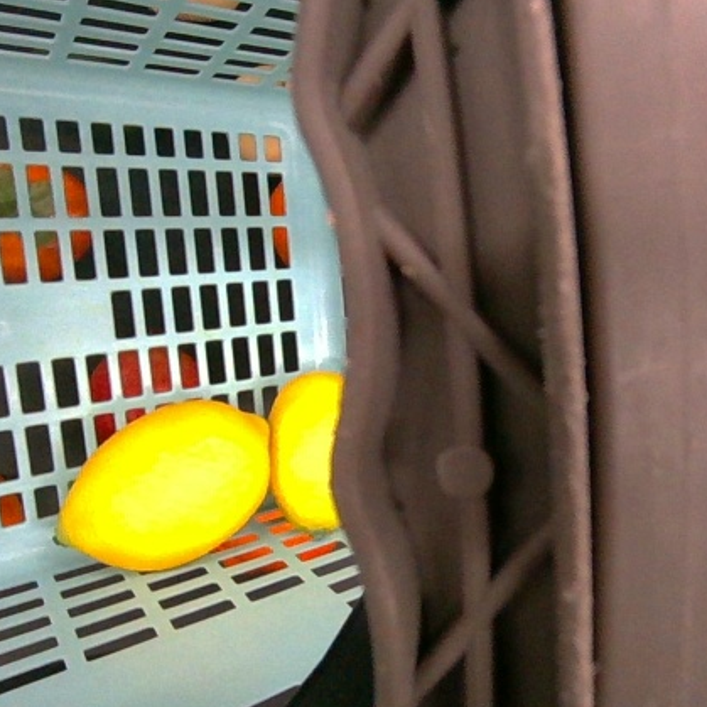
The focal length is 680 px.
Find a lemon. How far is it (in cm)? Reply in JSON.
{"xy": [164, 491], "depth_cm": 26.2}
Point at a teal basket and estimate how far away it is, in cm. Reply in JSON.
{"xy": [112, 78], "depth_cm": 27.3}
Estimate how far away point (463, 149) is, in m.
0.070
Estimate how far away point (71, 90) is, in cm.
27.3
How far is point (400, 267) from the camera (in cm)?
7.2
